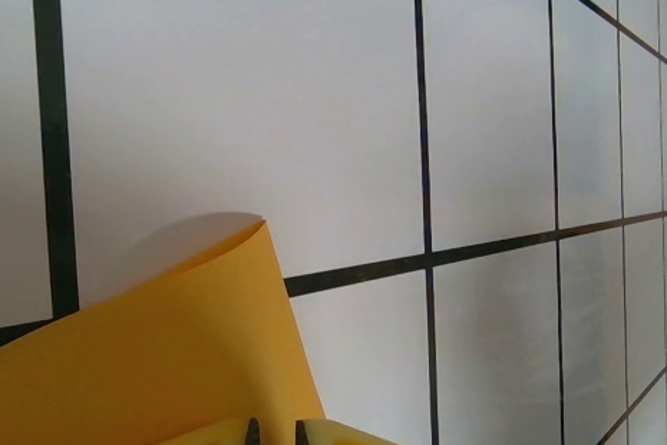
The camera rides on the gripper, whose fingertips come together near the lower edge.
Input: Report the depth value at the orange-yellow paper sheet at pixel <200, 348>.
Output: 93 millimetres
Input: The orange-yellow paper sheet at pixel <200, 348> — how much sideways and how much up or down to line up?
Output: left by 13 millimetres / up by 15 millimetres
